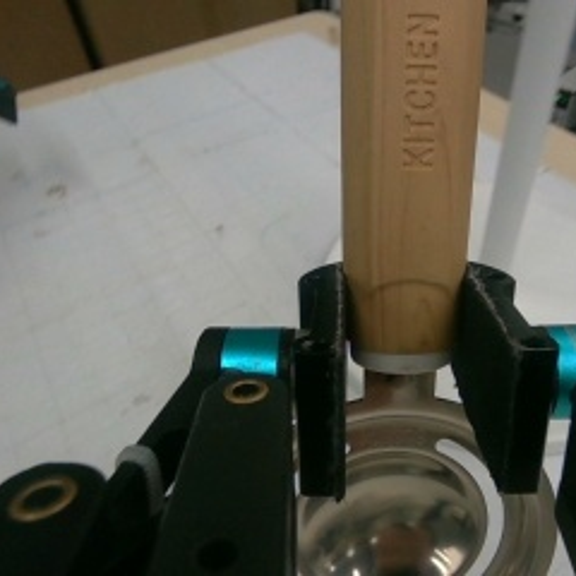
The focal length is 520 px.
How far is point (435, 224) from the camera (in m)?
0.094
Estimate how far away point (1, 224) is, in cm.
39.9
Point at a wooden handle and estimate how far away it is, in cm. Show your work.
Location: (406, 169)
Edge pixels: (342, 187), (471, 187)
Size in the image = 471 - 342 = 129 px
Actual size: about 2.4 cm
Depth = focal length * actual size / size in the image = 520 * 2.4 / 129 = 9.7 cm
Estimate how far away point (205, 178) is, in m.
0.429
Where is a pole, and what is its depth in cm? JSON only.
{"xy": [526, 154], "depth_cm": 24.4}
